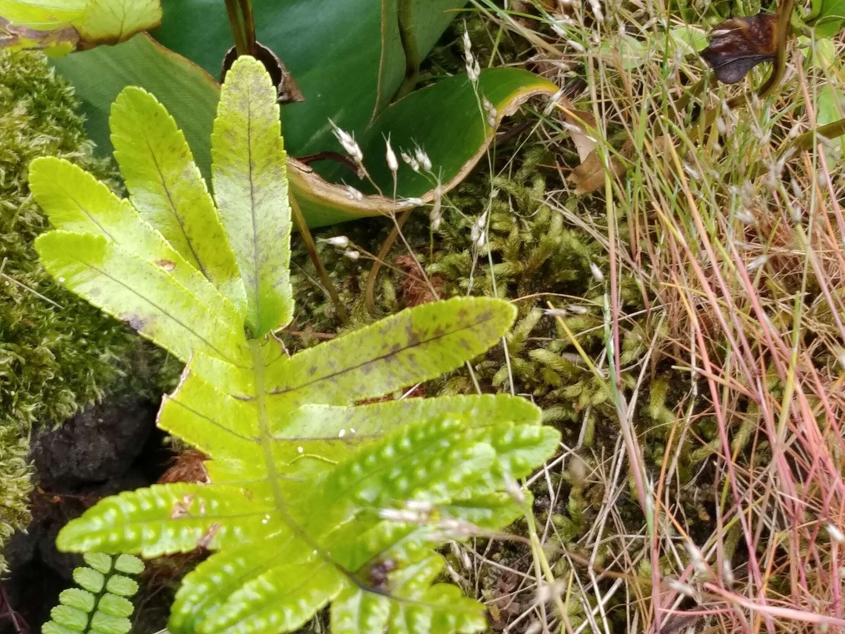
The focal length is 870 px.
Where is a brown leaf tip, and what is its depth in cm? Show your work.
Position in the image: (740, 46)
Endpoints: (712, 68), (777, 17)
Span in the image = √((777 − 712)² + (68 − 17)²) = 83 px
Real span ≈ 2.1 cm
Depth = focal length × real span / span in the image = 870 × 2.1 / 83 = 22.0 cm
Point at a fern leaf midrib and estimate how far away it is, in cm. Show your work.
Position in the image: (271, 461)
Endpoints: (249, 341), (347, 577)
Span in the image = √((347 − 249)² + (577 − 341)²) = 256 px
Real span ≈ 5.9 cm
Depth = focal length × real span / span in the image = 870 × 5.9 / 256 = 20.1 cm
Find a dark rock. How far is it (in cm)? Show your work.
Position in the image: (92, 445)
Endpoints: (37, 471), (154, 414)
Span in the image = √((154 − 37)² + (471 − 414)²) = 130 px
Real span ≈ 3.6 cm
Depth = focal length × real span / span in the image = 870 × 3.6 / 130 = 24.1 cm
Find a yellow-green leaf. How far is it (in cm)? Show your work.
Position in the image: (254, 192)
Endpoints: (241, 57), (267, 331)
Span in the image = √((267 − 241)² + (331 − 57)²) = 275 px
Real span ≈ 6.5 cm
Depth = focal length × real span / span in the image = 870 × 6.5 / 275 = 20.6 cm
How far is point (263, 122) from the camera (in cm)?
20.0
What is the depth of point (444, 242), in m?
0.27
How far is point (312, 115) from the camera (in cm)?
24.4
